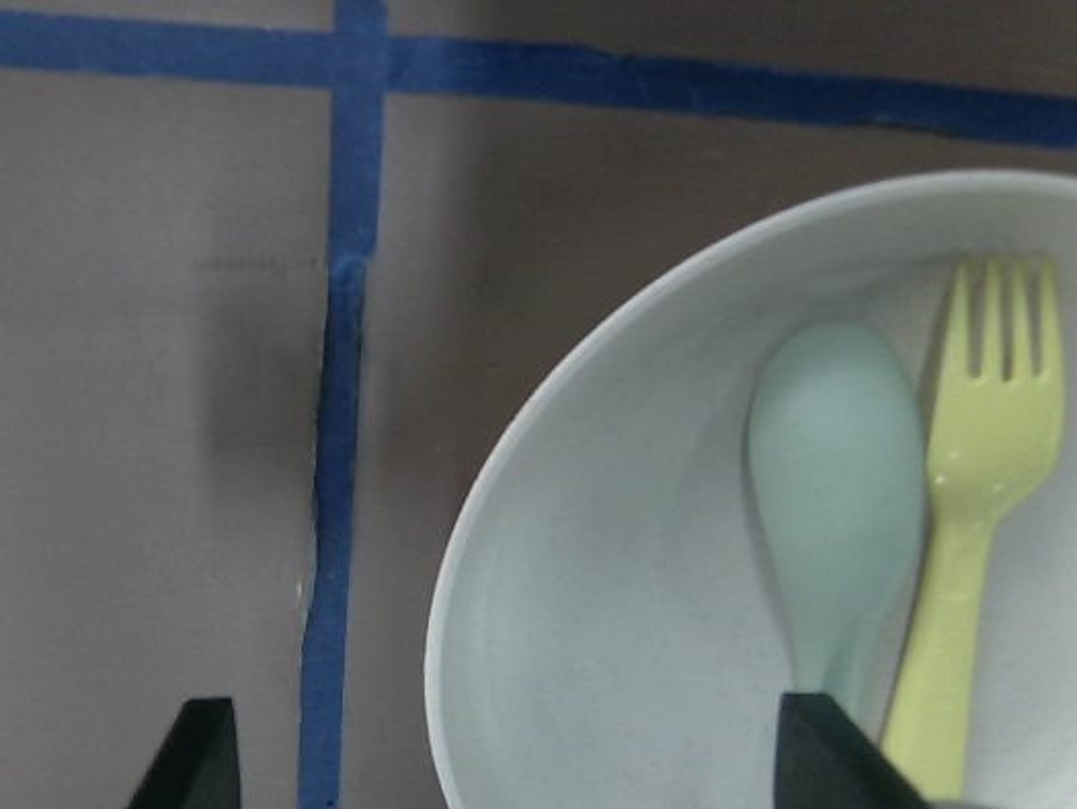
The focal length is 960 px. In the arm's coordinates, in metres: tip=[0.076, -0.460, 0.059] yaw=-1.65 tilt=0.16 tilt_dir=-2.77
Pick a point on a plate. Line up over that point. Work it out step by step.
Plate: at (610, 658)
Where the gripper would land: (480, 595)
Offset right in the picture ≈ 0.032 m
Offset up in the picture ≈ -0.024 m
Picture right, in the arm's axes = (cos(yaw), sin(yaw)) = (cos(-1.65), sin(-1.65)) = (-0.079, -0.997)
Picture up, in the arm's axes = (-sin(yaw), cos(yaw)) = (0.997, -0.079)
Move = offset right × picture right + offset up × picture up = 0.032 × (-0.079, -0.997) + (-0.024) × (0.997, -0.079) = (-0.026, -0.030) m
New position = tip + move = (0.076, -0.460) + (-0.026, -0.030) = (0.050, -0.490) m
Length of the move = √((-0.026)² + (-0.030)²) = 0.040 m
Already lined up (within 0.02 m)? 0.040 ≥ 0.02, so no
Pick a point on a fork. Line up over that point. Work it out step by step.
Fork: at (998, 419)
Where the gripper would land: (480, 595)
Offset right in the picture ≈ 0.102 m
Offset up in the picture ≈ 0.037 m
Picture right, in the arm's axes = (cos(yaw), sin(yaw)) = (cos(-1.65), sin(-1.65)) = (-0.079, -0.997)
Picture up, in the arm's axes = (-sin(yaw), cos(yaw)) = (0.997, -0.079)
Move = offset right × picture right + offset up × picture up = 0.102 × (-0.079, -0.997) + 0.037 × (0.997, -0.079) = (0.029, -0.105) m
New position = tip + move = (0.076, -0.460) + (0.029, -0.105) = (0.105, -0.565) m
Length of the move = √(0.029² + (-0.105)²) = 0.109 m
Already lined up (within 0.02 m)? 0.109 ≥ 0.02, so no
